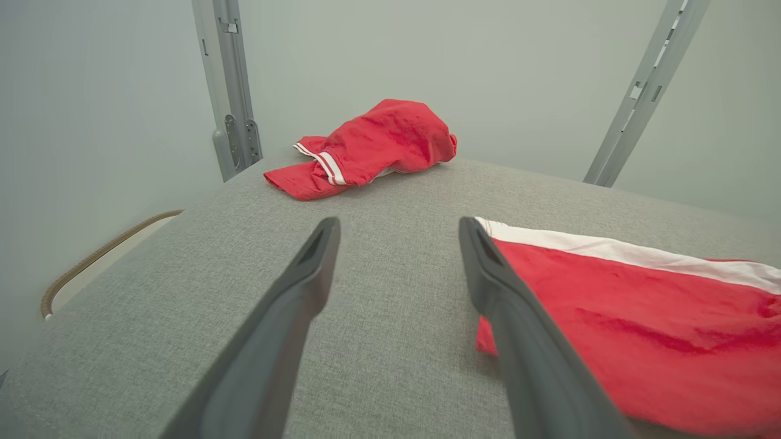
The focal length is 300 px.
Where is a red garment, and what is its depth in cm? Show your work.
Position in the image: (397, 139)
Edges: (264, 173), (444, 123)
Apparent span = √((444 − 264)² + (173 − 123)²) = 187 px
True span ≈ 23.9 cm
Depth = focal length × true span / apparent span = 300 × 23.9 / 187 = 38.3 cm
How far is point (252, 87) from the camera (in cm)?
83.5
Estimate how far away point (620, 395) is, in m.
0.17
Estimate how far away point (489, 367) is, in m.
0.20
